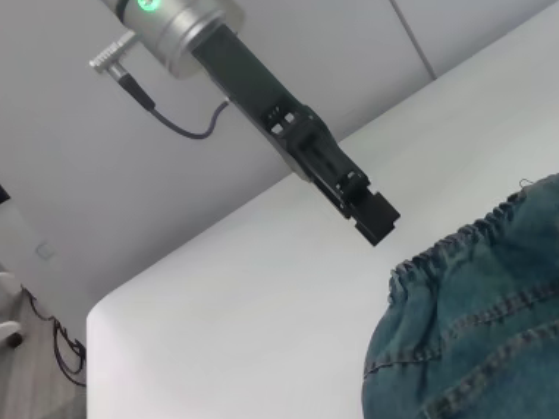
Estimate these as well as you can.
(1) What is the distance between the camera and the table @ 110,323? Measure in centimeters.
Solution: 78.0 cm
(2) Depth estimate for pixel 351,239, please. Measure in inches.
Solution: 25.6 in
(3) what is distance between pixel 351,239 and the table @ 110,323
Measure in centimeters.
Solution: 24.6 cm
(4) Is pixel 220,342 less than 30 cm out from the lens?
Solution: No
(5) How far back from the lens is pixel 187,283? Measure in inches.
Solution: 29.9 in
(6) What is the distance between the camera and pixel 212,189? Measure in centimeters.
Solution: 86.9 cm
